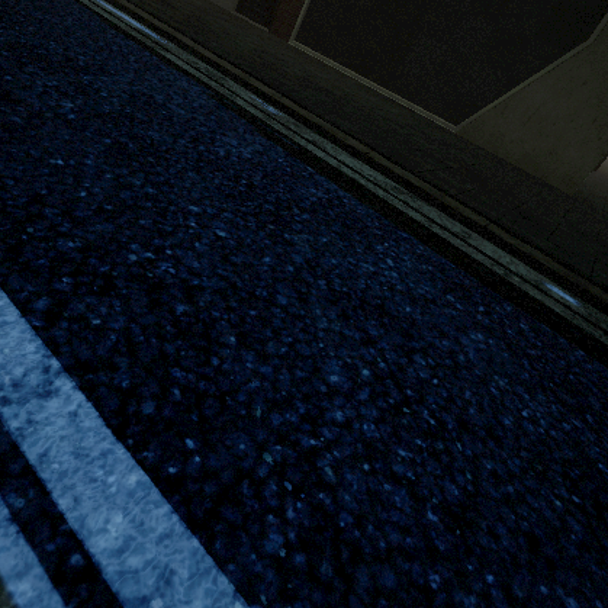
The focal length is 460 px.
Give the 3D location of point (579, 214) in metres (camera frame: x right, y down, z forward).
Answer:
(3.71, -1.26, 6.62)

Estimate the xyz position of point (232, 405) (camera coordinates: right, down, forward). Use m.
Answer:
(-0.20, 0.27, 1.31)

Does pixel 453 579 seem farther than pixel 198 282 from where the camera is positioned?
No

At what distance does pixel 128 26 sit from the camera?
4.53 meters

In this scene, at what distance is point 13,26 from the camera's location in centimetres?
296

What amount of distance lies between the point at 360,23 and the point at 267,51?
9.18 feet

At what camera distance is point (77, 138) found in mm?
2090

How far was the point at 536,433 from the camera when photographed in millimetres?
1910

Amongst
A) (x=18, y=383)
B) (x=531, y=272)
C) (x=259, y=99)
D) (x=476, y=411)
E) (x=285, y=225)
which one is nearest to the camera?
(x=18, y=383)

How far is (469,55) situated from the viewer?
803cm

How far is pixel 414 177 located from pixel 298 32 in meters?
7.01

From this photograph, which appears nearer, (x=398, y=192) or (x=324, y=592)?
(x=324, y=592)

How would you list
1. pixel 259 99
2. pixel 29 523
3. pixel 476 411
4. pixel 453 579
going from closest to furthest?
pixel 29 523, pixel 453 579, pixel 476 411, pixel 259 99

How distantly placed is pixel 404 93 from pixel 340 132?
5.03 m

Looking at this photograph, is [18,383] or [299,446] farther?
[299,446]

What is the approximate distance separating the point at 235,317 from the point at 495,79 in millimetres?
8254

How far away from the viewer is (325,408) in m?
1.47

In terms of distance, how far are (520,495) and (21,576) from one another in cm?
139

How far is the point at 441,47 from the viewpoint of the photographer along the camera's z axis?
323 inches

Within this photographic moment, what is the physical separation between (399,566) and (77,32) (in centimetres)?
430

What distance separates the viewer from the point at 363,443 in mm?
1438

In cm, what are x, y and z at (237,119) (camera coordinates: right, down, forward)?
(-53, -146, 349)

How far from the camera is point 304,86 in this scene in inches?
228
